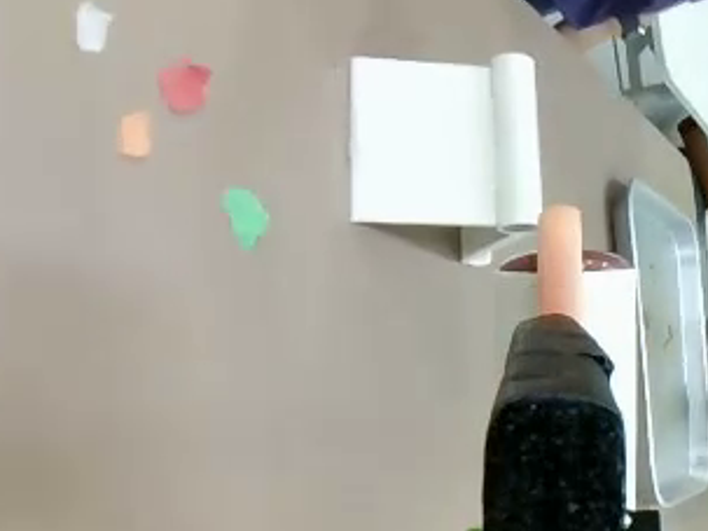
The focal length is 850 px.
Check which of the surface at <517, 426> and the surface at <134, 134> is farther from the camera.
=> surface at <134, 134>
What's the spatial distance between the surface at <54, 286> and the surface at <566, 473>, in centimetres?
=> 26.2
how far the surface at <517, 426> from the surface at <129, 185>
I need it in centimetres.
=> 28.5
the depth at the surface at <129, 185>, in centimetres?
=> 35.9
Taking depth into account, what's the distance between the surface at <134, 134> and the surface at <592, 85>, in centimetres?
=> 63.4
